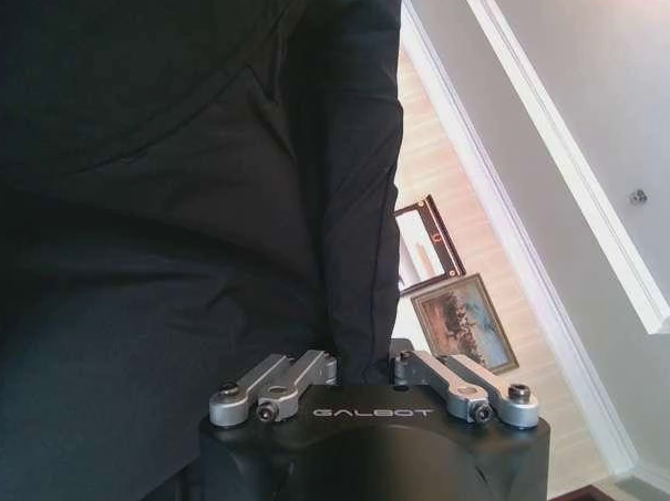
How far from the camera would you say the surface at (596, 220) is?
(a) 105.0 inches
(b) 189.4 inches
a
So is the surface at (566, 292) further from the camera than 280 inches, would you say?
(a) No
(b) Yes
a
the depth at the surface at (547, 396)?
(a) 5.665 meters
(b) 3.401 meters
b
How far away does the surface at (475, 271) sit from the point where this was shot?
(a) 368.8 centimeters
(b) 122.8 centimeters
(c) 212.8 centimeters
a
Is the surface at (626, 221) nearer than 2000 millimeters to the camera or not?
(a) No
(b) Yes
a
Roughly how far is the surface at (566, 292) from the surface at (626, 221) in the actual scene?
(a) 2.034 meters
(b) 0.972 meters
b
